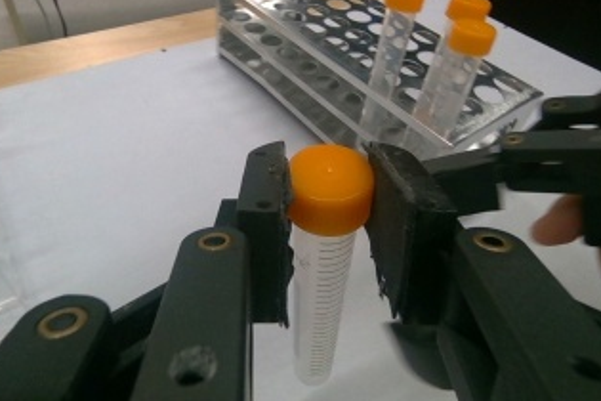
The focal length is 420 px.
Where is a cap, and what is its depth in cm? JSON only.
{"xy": [470, 39], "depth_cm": 19.4}
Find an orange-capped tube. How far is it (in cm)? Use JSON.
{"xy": [331, 168], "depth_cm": 9.7}
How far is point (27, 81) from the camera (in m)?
0.370
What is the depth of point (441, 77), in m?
0.216
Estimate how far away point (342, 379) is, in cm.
19.9
